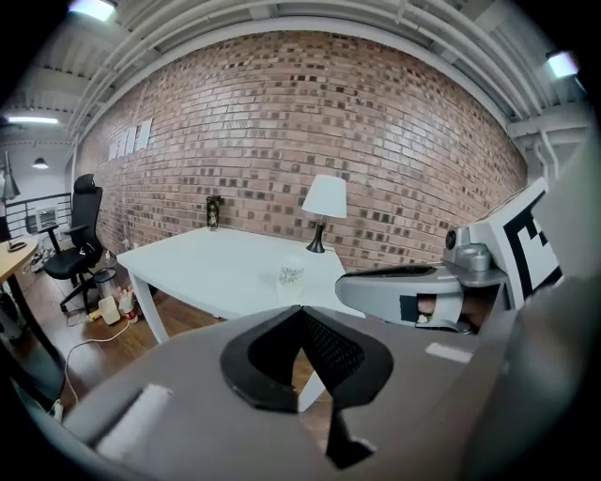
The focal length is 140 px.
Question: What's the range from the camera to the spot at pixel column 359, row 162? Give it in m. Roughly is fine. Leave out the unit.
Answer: 0.72

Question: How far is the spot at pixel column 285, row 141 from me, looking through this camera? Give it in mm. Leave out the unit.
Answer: 723

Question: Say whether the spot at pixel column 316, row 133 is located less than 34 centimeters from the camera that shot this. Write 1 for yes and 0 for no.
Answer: 0

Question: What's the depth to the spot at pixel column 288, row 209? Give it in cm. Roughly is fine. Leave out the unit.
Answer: 82

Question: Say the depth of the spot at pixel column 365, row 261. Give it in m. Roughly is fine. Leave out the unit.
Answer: 0.86

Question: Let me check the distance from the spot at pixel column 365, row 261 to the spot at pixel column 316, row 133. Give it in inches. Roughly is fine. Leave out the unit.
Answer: 33

